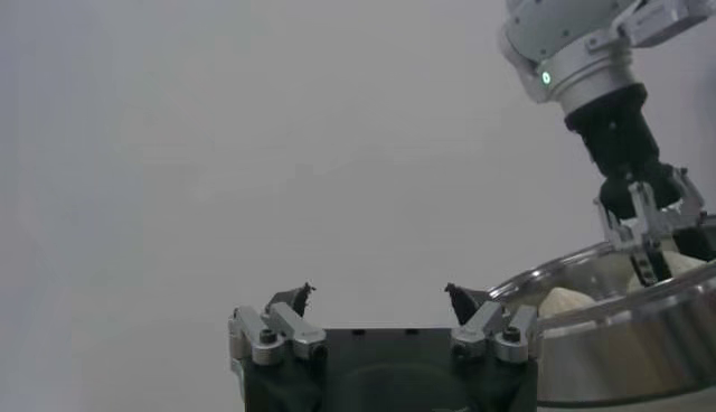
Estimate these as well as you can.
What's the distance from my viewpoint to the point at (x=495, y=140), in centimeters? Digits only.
78.0
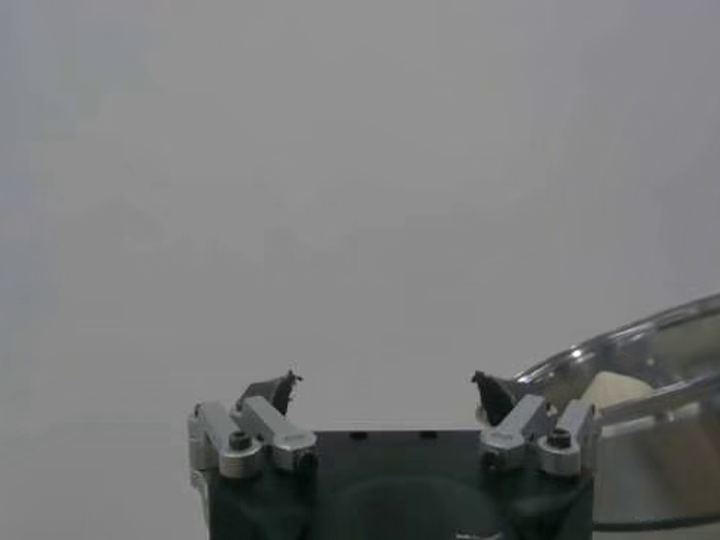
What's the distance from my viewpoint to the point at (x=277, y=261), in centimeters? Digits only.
70.5
